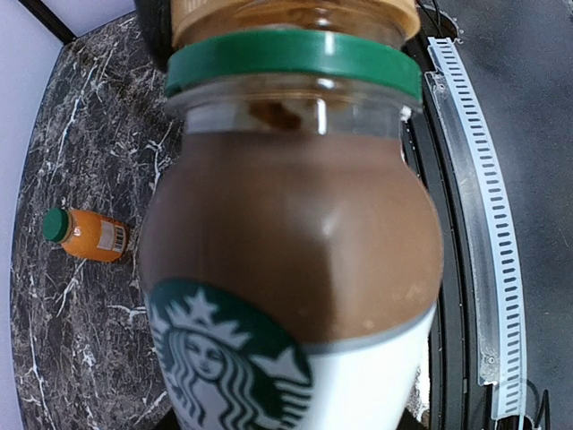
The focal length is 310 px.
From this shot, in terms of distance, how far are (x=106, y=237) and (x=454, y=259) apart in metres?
0.417

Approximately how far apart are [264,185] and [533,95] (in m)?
0.501

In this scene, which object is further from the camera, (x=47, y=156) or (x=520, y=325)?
(x=47, y=156)

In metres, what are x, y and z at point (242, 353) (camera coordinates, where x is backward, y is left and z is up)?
(-0.044, 0.006, -0.021)

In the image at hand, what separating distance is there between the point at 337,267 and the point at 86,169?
0.525 meters

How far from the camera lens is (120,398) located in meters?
0.340

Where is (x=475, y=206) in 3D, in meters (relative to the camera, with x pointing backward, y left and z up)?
(-0.311, -0.232, 0.011)

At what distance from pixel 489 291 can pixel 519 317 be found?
5.6 cm

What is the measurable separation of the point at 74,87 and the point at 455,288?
2.465ft

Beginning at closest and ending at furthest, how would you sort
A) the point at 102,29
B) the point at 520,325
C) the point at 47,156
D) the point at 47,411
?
the point at 520,325 < the point at 47,411 < the point at 47,156 < the point at 102,29

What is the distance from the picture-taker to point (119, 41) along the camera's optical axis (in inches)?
20.30

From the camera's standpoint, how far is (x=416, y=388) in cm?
28.1

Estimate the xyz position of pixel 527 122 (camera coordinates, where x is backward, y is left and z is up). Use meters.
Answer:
(-0.316, -0.347, 0.131)

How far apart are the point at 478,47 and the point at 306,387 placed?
0.521 m

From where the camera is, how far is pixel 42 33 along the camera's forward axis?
1.742 feet

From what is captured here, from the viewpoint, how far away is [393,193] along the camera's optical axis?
1.86 inches

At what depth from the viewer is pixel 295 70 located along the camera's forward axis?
4.1cm

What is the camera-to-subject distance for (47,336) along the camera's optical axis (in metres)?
0.386

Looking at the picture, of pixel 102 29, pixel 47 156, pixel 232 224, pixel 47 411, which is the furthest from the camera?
pixel 102 29

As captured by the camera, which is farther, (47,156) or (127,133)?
(47,156)

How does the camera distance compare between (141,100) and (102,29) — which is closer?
(141,100)

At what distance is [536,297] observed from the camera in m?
0.269

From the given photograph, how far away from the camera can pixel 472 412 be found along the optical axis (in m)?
0.255
